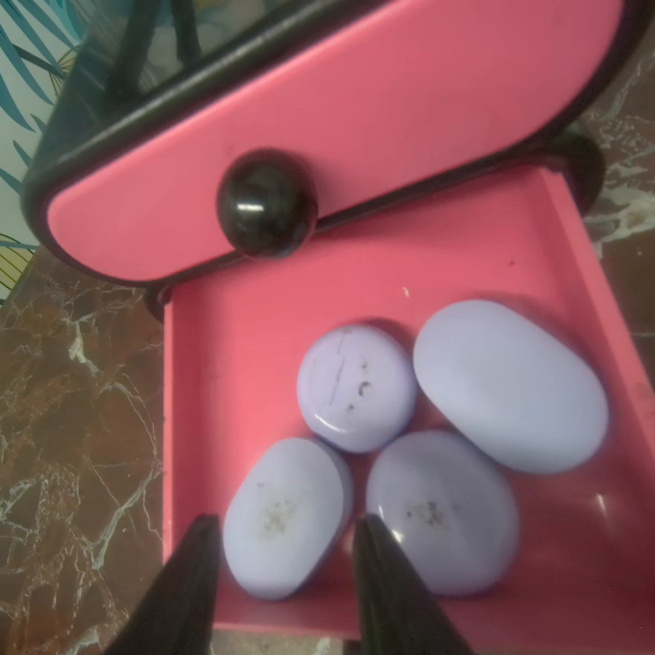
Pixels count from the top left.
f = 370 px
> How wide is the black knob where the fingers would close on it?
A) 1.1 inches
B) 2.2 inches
A
